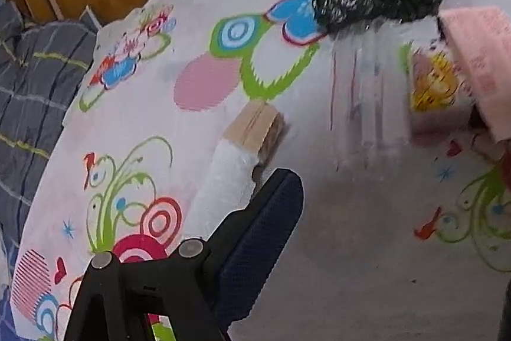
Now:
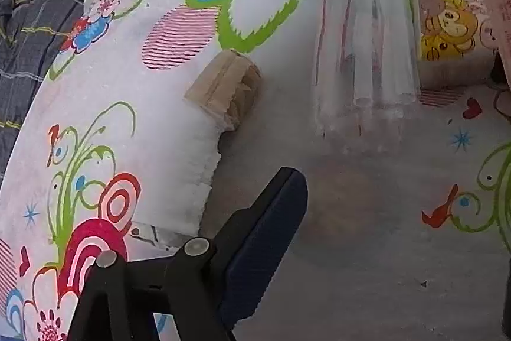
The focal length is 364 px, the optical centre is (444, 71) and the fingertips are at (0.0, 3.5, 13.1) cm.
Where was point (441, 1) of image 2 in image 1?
[430, 63]
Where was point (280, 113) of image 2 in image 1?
[301, 150]
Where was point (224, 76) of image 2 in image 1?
[256, 121]
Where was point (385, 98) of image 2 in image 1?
[385, 141]
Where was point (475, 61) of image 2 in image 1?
[457, 111]
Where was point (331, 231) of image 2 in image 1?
[341, 243]
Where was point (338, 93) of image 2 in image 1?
[349, 136]
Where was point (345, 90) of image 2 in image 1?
[355, 134]
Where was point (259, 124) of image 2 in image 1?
[284, 159]
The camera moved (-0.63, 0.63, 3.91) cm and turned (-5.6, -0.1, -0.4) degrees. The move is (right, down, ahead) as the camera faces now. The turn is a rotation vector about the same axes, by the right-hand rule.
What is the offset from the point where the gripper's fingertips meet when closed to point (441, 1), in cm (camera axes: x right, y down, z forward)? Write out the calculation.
Match in image 1: (430, 63)
Lens distortion: small
Without the rotation = (430, 63) rotated by (5.6, 0.1, 0.4) degrees = (431, 27)
Disparity in y = 27 − 1 = 26 px
Pixels from centre = 27 − 71 = -44 px
Depth = (focal length × move down − pixels from centre × move ahead) ÷ disparity = (364 × 0.63 − (-44) × 3.91) ÷ 26 = (229.32 − (-172.04)) ÷ 26 = 401.36 ÷ 26 = 15.4 cm
Right of the camera = (x − centre x) × depth ÷ focal length = (441 − 444) × 15.4 ÷ 364 = -0.1 cm
Down from the camera = (y − centre y) × depth ÷ focal length = (1 − 71) × 15.4 ÷ 364 = -3.0 cm
Offset = (right, down, depth) − fingertips = (-0.1, -3.0, 15.4) − (0.0, 3.5, 13.1) = (-0.1, -6.5, 2.3) cm
Between the fingers? no
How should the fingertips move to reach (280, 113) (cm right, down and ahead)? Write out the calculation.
Match in image 1: (301, 150)
Lens distortion: noticeable, but triangulation still works here
Without the rotation = (301, 150) rotated by (5.6, 0.1, 0.4) degrees = (304, 112)
Disparity in x = 304 − 280 = 24 px
Pixels from centre = 304 − 444 = -140 px
Depth = (focal length × move right − pixels from centre × move ahead) ÷ disparity = (364 × (-0.63) − (-140) × 3.91) ÷ 24 = (-229.32 − (-547.4)) ÷ 24 = 318.08 ÷ 24 = 13.3 cm
Right of the camera ≈ -6.4 cm
Down from the camera ≈ 1.6 cm
Offset = (right, down, depth) − fingertips = (-6.4, 1.6, 13.3) − (0.0, 3.5, 13.1) = (-6.4, -1.9, 0.2) cm
Between the fingers? no
